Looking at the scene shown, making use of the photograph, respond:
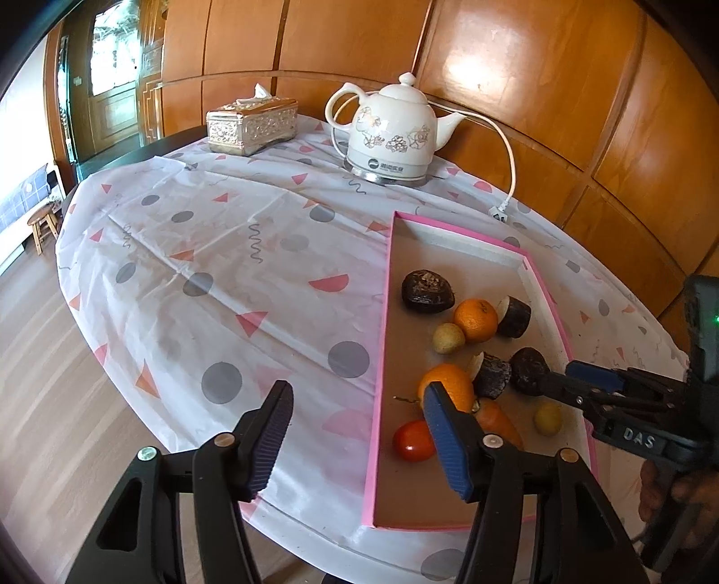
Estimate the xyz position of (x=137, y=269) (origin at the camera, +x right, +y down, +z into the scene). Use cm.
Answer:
(-22.6, -4.5, 21.5)

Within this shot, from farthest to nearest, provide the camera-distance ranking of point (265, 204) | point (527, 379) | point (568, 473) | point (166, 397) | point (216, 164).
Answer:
point (216, 164) > point (265, 204) > point (527, 379) > point (166, 397) > point (568, 473)

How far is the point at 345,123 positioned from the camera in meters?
0.517

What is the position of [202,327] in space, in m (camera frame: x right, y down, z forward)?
(-0.121, 0.011, 0.192)

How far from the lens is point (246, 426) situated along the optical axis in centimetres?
8.1

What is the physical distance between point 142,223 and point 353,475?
37.0 centimetres

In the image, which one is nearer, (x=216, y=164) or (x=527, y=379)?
(x=527, y=379)

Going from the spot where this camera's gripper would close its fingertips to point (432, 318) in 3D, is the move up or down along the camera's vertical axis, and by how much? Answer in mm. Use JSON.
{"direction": "up", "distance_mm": 30}

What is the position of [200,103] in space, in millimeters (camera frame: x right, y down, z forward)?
(-558, -749, 644)

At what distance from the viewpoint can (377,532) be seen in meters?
0.133

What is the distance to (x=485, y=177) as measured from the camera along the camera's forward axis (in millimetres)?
458

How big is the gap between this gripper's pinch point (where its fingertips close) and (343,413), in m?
0.053

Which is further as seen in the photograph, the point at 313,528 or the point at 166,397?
the point at 166,397

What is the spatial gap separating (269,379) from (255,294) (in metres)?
0.081

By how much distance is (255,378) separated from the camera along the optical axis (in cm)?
17.6

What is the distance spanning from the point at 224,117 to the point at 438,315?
50.1cm

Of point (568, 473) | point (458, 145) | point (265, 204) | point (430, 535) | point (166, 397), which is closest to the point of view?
point (568, 473)

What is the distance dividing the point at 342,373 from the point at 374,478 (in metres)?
0.083

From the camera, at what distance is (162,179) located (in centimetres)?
34.7

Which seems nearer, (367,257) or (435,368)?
(435,368)

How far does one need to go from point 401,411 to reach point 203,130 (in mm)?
809

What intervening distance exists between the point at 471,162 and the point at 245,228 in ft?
1.442

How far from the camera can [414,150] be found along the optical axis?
36.9 centimetres

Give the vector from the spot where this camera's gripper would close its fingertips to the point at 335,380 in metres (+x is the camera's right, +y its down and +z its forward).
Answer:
(-0.015, 0.011, 0.057)

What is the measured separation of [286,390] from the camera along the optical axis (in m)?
0.109

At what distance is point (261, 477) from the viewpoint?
6.9 centimetres

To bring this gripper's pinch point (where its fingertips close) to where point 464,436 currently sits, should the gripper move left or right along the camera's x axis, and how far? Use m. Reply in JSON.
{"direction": "right", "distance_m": 0.034}
